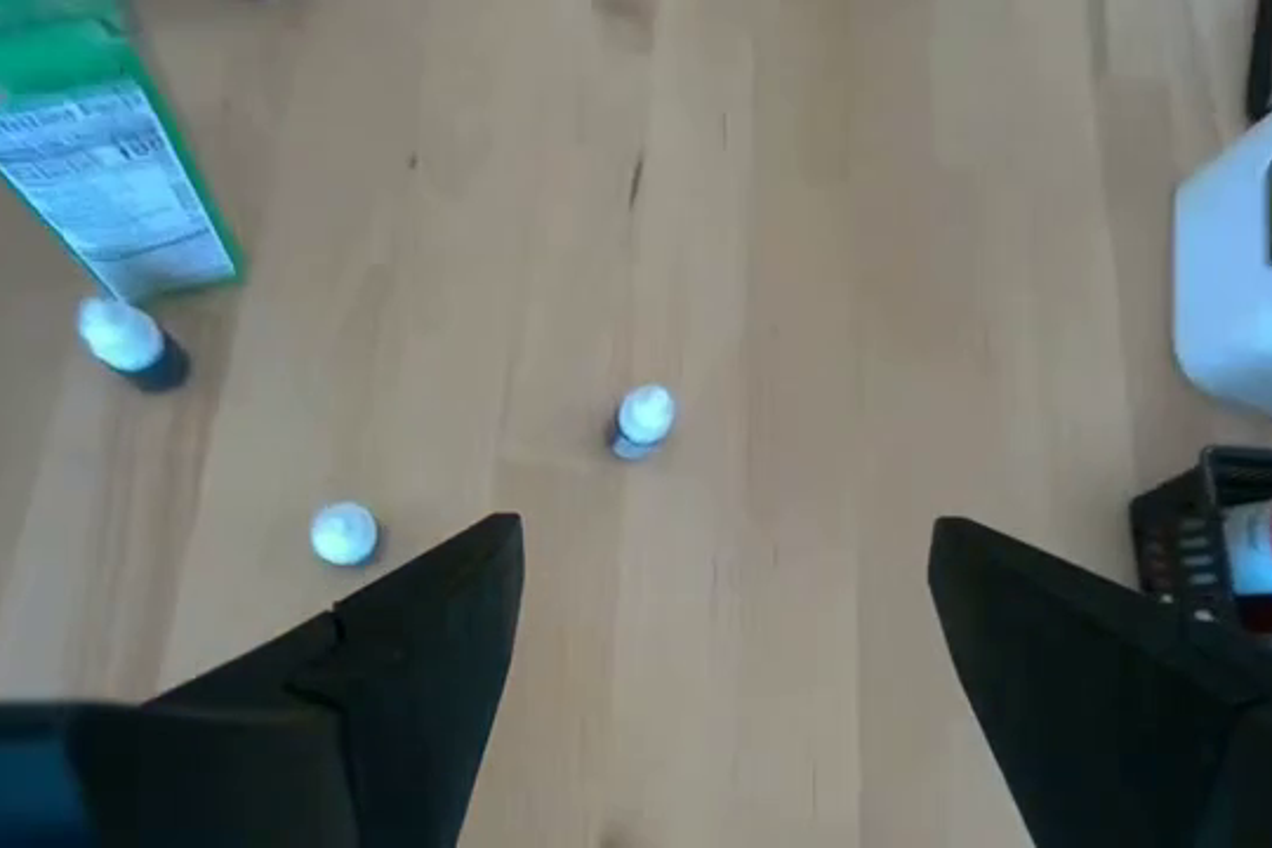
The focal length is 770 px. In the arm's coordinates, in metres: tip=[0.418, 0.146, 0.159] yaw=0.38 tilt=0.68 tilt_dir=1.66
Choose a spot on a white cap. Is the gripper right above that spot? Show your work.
White cap: pixel (345, 528)
Where the gripper would land: (584, 608)
Error right in the image ≈ -0.074 m
Error up in the image ≈ 0.018 m
Image right, in the arm's axes = (cos(yaw), sin(yaw)) = (cos(0.38), sin(0.38)) = (0.929, 0.371)
Image up, in the arm's axes = (-sin(yaw), cos(yaw)) = (-0.371, 0.929)
Move = error right * image right + error up * image up = -0.074 * (0.929, 0.371) + 0.018 * (-0.371, 0.929) = (-0.075, -0.011) m
Goal = tip + move = (0.418, 0.146) + (-0.075, -0.011) = (0.343, 0.135) m
Distance to move = sqrt((-0.075)^2 + (-0.011)^2) = 0.076 m
Lined up (within 0.02 m)? 0.076 >= 0.02, so no
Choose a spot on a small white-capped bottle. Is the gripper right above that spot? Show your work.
Small white-capped bottle: pixel (648, 408)
Where the gripper would land: (584, 608)
Error right in the image ≈ 0.015 m
Error up in the image ≈ 0.062 m
Image right, in the arm's axes = (cos(yaw), sin(yaw)) = (cos(0.38), sin(0.38)) = (0.929, 0.371)
Image up, in the arm's axes = (-sin(yaw), cos(yaw)) = (-0.371, 0.929)
Move = error right * image right + error up * image up = 0.015 * (0.929, 0.371) + 0.062 * (-0.371, 0.929) = (-0.009, 0.063) m
Goal = tip + move = (0.418, 0.146) + (-0.009, 0.063) = (0.409, 0.209) m
Distance to move = sqrt((-0.009)^2 + 0.063^2) = 0.064 m
Lined up (within 0.02 m)? 0.064 >= 0.02, so no
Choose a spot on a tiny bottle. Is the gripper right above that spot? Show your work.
Tiny bottle: pixel (140, 352)
Where the gripper would land: (584, 608)
Error right in the image ≈ -0.139 m
Error up in the image ≈ 0.070 m
Image right, in the arm's axes = (cos(yaw), sin(yaw)) = (cos(0.38), sin(0.38)) = (0.929, 0.371)
Image up, in the arm's axes = (-sin(yaw), cos(yaw)) = (-0.371, 0.929)
Move = error right * image right + error up * image up = -0.139 * (0.929, 0.371) + 0.070 * (-0.371, 0.929) = (-0.155, 0.013) m
Goal = tip + move = (0.418, 0.146) + (-0.155, 0.013) = (0.263, 0.159) m
Distance to move = sqrt((-0.155)^2 + 0.013^2) = 0.156 m
Lined up (within 0.02 m)? 0.156 >= 0.02, so no
